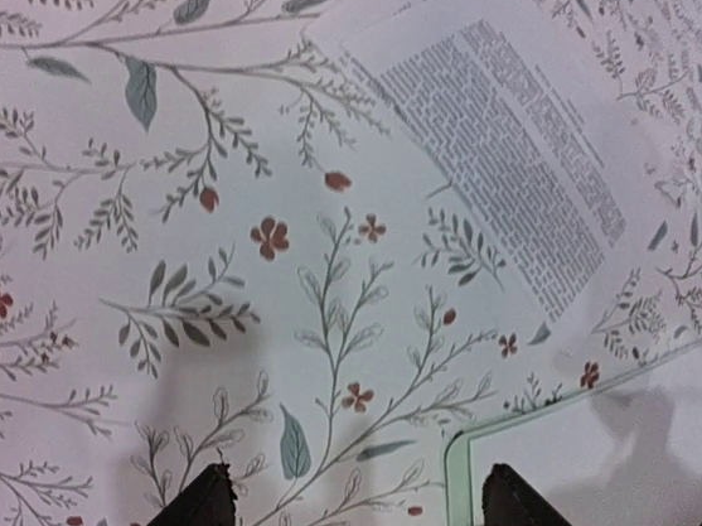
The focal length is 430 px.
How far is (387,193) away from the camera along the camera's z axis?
7.73 inches

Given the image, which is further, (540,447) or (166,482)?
(540,447)

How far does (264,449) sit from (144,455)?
53mm

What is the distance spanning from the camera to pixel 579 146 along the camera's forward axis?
235mm

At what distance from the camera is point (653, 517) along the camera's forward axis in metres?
0.238

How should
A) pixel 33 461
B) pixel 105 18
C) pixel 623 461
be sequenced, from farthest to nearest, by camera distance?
pixel 623 461 → pixel 105 18 → pixel 33 461

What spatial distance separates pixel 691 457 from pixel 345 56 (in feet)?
1.294

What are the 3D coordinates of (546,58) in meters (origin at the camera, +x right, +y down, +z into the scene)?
(0.125, -0.132, 0.235)

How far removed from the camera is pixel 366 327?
0.617 ft

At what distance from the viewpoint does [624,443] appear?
0.229 meters

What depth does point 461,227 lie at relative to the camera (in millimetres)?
206

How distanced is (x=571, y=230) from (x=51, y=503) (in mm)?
305

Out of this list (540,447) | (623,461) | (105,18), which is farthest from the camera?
(623,461)

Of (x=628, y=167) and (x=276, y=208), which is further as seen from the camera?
(x=628, y=167)

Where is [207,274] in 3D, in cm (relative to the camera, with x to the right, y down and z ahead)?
(-5.9, 0.5, 17.1)

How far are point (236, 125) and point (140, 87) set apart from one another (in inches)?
1.96

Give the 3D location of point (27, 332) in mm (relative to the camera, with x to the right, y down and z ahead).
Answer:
(-139, 29, 146)

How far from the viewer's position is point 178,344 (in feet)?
0.542

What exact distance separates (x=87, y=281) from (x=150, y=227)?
1.41 inches

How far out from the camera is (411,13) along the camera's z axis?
0.688 ft

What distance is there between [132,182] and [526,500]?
178 mm

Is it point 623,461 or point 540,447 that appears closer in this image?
point 540,447

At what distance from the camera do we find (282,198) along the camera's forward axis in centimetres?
18.3
